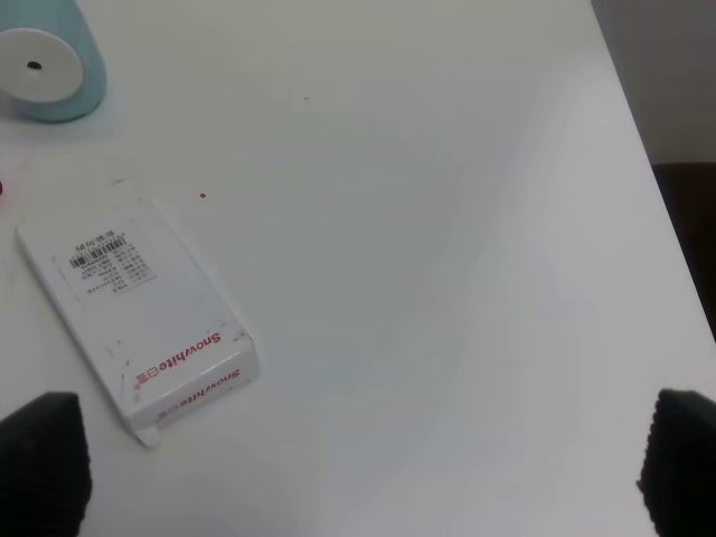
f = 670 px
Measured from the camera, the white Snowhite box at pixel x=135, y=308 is 34.5 cm away.
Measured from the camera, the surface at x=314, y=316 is 37.4 cm away.
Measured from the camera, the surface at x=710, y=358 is 36.6 cm away.
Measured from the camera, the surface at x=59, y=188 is 41.3 cm away.
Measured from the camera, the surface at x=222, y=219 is 40.6 cm away.
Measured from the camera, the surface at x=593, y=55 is 48.6 cm away.
